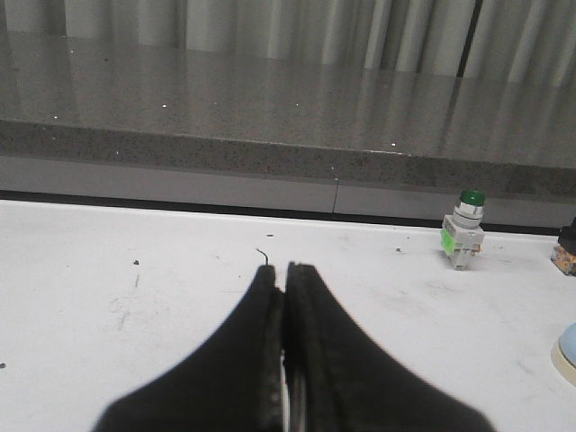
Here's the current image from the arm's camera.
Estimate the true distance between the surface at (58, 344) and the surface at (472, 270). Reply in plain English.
The estimated distance from the surface at (472, 270) to the surface at (58, 344) is 39cm.
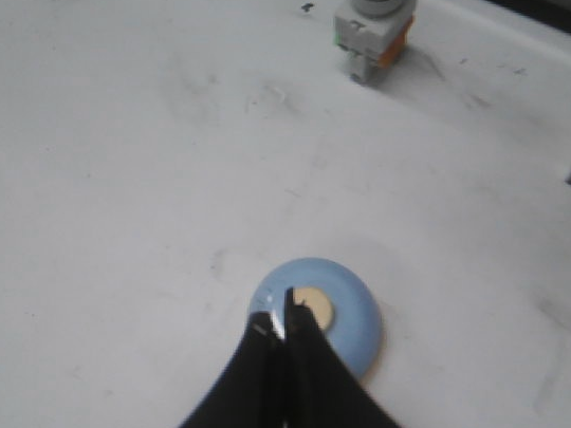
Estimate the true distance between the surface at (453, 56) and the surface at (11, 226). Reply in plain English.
The estimated distance from the surface at (11, 226) to the surface at (453, 56) is 27cm.
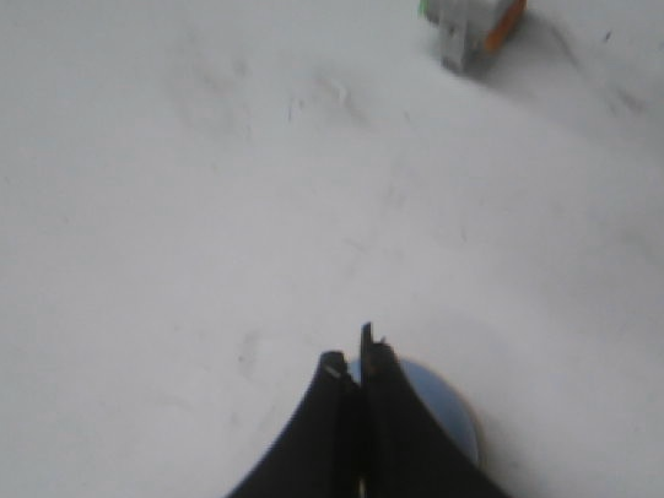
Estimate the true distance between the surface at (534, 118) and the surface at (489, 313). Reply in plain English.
The estimated distance from the surface at (489, 313) to the surface at (534, 118) is 8cm.
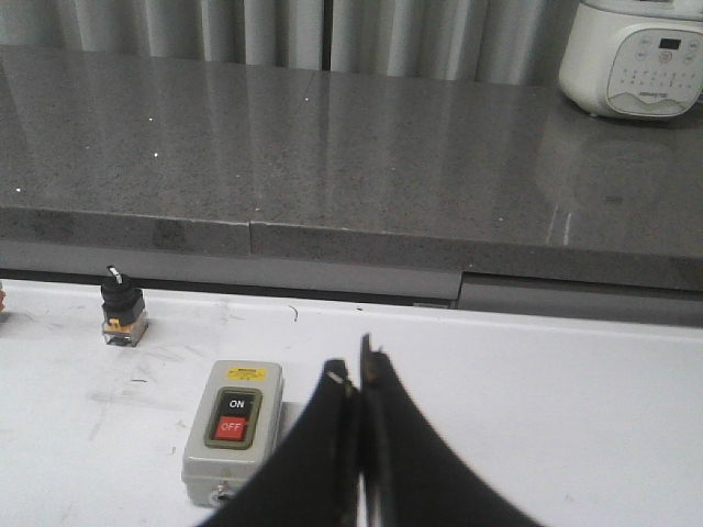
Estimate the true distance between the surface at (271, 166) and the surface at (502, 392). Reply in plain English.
The estimated distance from the surface at (502, 392) to the surface at (271, 166) is 37cm.
